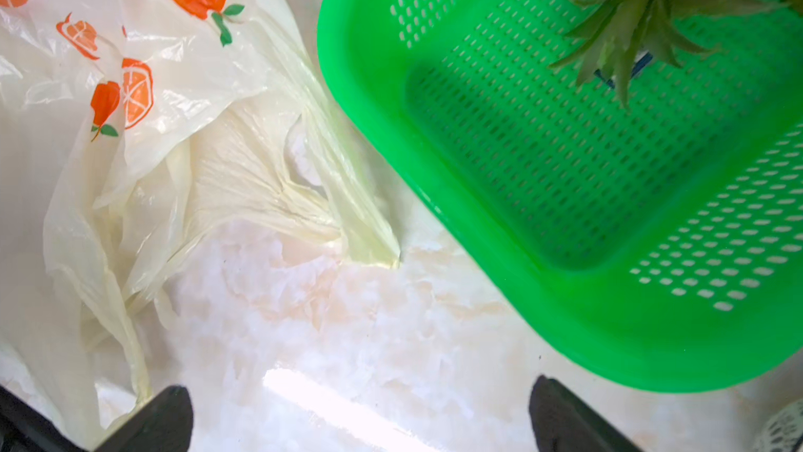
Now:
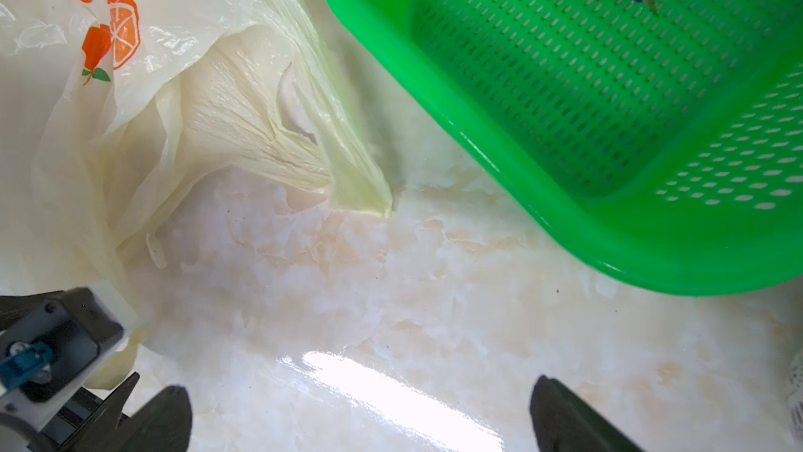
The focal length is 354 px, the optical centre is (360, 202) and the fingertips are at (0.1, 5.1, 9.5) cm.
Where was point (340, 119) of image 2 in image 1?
[349, 177]
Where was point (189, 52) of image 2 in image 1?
[201, 114]
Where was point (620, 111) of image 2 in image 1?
[598, 188]
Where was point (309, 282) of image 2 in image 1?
[301, 336]
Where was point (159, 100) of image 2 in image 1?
[170, 158]
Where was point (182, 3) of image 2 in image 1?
[196, 69]
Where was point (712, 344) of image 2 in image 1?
[684, 415]
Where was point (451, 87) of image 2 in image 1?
[431, 165]
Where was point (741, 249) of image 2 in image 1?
[699, 350]
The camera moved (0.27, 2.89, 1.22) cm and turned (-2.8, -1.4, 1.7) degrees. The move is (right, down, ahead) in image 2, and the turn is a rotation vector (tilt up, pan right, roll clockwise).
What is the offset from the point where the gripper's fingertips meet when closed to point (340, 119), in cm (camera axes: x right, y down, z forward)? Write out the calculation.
Same point in image 1: (349, 177)
Lens distortion: small, but non-square pixels can throw off triangulation
Depth: about 26.7 cm
Right of the camera: about -1.5 cm
Down from the camera: about -5.8 cm
Offset = (right, down, depth) - fingertips = (-1.5, -5.8, 26.7) - (0.1, 5.1, 9.5) = (-1.6, -10.9, 17.2) cm
Between the fingers? no
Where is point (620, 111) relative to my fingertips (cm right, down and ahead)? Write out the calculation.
Same point in image 1: (598, 188)
Lens distortion: small, but non-square pixels can throw off triangulation
Depth: about 22.8 cm
Right of the camera: about 16.8 cm
Down from the camera: about -5.5 cm
Offset = (right, down, depth) - fingertips = (16.8, -5.5, 22.8) - (0.1, 5.1, 9.5) = (16.7, -10.6, 13.3) cm
Between the fingers? no
